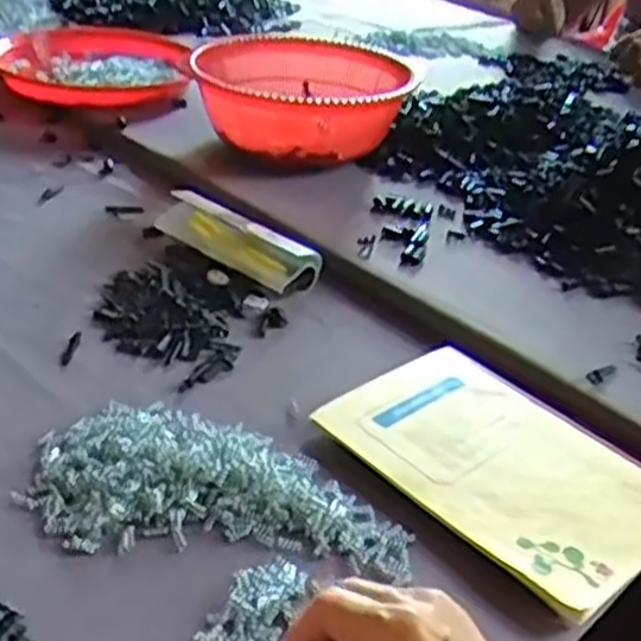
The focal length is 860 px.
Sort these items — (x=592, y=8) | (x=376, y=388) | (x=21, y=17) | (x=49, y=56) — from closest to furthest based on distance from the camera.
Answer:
(x=376, y=388) < (x=49, y=56) < (x=21, y=17) < (x=592, y=8)

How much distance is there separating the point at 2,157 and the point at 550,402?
642mm

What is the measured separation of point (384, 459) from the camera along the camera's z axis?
0.520 meters

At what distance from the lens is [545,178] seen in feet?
2.766

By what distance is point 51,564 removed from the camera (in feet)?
1.452

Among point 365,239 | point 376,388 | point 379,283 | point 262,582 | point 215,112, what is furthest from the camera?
point 215,112

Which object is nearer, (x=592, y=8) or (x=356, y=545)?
(x=356, y=545)

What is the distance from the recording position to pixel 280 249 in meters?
0.727

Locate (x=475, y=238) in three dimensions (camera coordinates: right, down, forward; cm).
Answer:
(14.4, -7.7, 80.3)

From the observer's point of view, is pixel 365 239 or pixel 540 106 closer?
pixel 365 239

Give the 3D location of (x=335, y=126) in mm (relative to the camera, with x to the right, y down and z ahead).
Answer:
(15, -198, 884)

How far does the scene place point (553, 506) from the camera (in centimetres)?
48.9

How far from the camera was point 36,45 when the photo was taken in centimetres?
113.2

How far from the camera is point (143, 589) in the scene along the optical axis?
0.438 meters

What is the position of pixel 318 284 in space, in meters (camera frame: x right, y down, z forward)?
(-0.002, -0.031, 0.729)

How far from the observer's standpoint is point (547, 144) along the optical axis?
3.229ft

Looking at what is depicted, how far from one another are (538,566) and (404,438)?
4.77 inches

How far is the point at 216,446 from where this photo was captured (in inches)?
20.11

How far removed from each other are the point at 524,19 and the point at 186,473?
124.8cm

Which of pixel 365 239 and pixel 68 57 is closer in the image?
pixel 365 239

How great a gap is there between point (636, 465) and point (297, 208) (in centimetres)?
39.3

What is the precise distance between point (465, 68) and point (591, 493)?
1.087 meters

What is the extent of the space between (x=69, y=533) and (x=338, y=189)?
497mm
